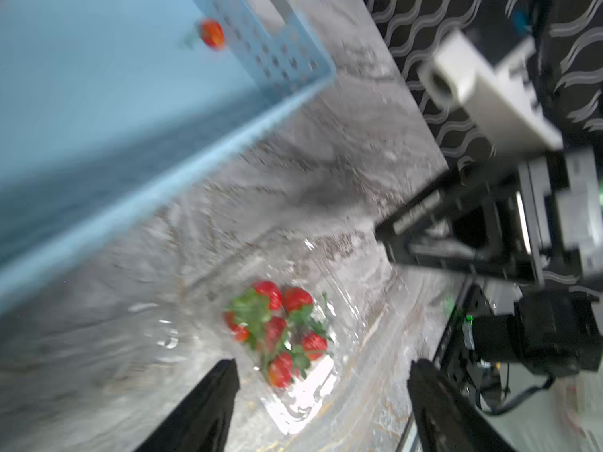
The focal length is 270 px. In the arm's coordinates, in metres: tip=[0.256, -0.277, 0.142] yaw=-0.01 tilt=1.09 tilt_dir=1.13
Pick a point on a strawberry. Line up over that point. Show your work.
Strawberry: at (266, 289)
Spot straight below the gripper: (209, 375)
Offset right in the image ≈ 0.031 m
Offset up in the image ≈ 0.059 m
Image right, in the arm's axes = (cos(yaw), sin(yaw)) = (cos(-0.01), sin(-0.01)) = (1.000, -0.010)
Image up, in the arm's axes = (-sin(yaw), cos(yaw)) = (0.010, 1.000)
Move = offset right × image right + offset up × image up = 0.031 × (1.000, -0.010) + 0.059 × (0.010, 1.000) = (0.032, 0.059) m
Target = tip + move = (0.256, -0.277) + (0.032, 0.059) = (0.288, -0.218) m
Distance to move = √(0.032² + 0.059²) = 0.067 m
Lined up before the move (within 0.02 m)? 0.067 ≥ 0.02, so no
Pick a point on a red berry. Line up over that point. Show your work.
Red berry: at (314, 343)
Spot straight below the gripper: (209, 375)
Offset right in the image ≈ 0.080 m
Offset up in the image ≈ 0.023 m
Image right, in the arm's axes = (cos(yaw), sin(yaw)) = (cos(-0.01), sin(-0.01)) = (1.000, -0.010)
Image up, in the arm's axes = (-sin(yaw), cos(yaw)) = (0.010, 1.000)
Move = offset right × image right + offset up × image up = 0.080 × (1.000, -0.010) + 0.023 × (0.010, 1.000) = (0.080, 0.022) m
Target = tip + move = (0.256, -0.277) + (0.080, 0.022) = (0.336, -0.255) m
Distance to move = √(0.080² + 0.022²) = 0.083 m
Lined up before the move (within 0.02 m)? 0.083 ≥ 0.02, so no
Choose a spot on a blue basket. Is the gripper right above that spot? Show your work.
Blue basket: at (99, 110)
Spot straight below the gripper: (209, 375)
Offset right in the image ≈ -0.110 m
Offset up in the image ≈ 0.161 m
Image right, in the arm's axes = (cos(yaw), sin(yaw)) = (cos(-0.01), sin(-0.01)) = (1.000, -0.010)
Image up, in the arm's axes = (-sin(yaw), cos(yaw)) = (0.010, 1.000)
Move = offset right × image right + offset up × image up = -0.110 × (1.000, -0.010) + 0.161 × (0.010, 1.000) = (-0.108, 0.162) m
Target = tip + move = (0.256, -0.277) + (-0.108, 0.162) = (0.148, -0.115) m
Distance to move = √((-0.108)² + 0.162²) = 0.195 m
Lined up (within 0.02 m)? 0.195 ≥ 0.02, so no
